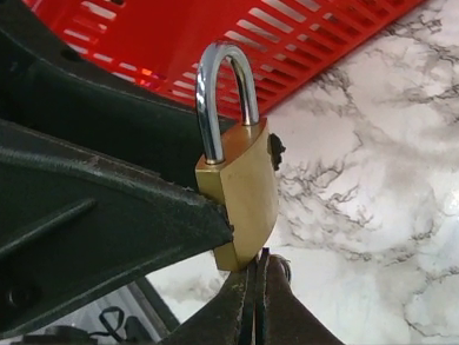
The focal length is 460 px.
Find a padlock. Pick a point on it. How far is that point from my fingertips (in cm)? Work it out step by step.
Where the fingertips would meet: pixel (260, 268), depth ~ 14.9 cm
Padlock: pixel (235, 176), depth ~ 11.9 cm
Ahead = object depth - fingertip depth = 11.9 - 14.9 = -3.0 cm
Right of the fingertips ~ -0.5 cm
Down from the fingertips ~ -2.8 cm
Total distance = sqrt(ahead**2 + right**2 + down**2) = sqrt((-3.0)**2 + (-0.5)**2 + (-2.8)**2) = 4.1 cm
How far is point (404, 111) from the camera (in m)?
0.35
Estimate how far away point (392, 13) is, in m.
0.36
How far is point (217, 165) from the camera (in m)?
0.11
